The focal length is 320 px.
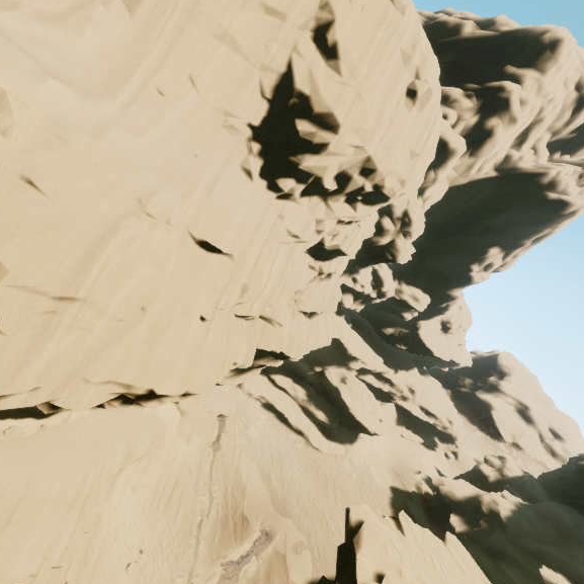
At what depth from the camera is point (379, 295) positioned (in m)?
39.5

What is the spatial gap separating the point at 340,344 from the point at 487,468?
2254cm

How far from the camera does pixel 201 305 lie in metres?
10.9

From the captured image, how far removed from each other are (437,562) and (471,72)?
35.2m

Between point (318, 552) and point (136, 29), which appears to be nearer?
point (136, 29)

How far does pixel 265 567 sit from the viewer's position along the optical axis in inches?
884

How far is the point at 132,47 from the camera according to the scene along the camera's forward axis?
895 cm

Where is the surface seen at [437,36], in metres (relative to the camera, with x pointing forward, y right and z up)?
(30.31, 13.11, 22.91)

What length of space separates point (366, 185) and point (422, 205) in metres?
16.7

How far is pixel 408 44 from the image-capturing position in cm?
1608

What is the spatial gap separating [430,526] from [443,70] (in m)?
42.2

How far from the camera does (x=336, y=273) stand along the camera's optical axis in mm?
23390

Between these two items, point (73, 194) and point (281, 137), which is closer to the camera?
point (73, 194)

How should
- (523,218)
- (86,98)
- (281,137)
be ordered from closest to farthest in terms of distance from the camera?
(86,98)
(281,137)
(523,218)

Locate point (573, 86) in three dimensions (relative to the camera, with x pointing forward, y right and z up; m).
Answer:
(31.72, 26.47, 19.27)

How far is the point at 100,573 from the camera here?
58.7 ft

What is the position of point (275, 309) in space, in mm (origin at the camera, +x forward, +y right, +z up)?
(15998, -811, -880)

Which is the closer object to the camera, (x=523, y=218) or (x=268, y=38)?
(x=268, y=38)

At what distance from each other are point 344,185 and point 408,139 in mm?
4451

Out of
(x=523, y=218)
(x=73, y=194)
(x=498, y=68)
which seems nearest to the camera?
(x=73, y=194)

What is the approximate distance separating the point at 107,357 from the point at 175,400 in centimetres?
281

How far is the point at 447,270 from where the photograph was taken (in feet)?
147

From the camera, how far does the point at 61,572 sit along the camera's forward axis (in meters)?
16.3
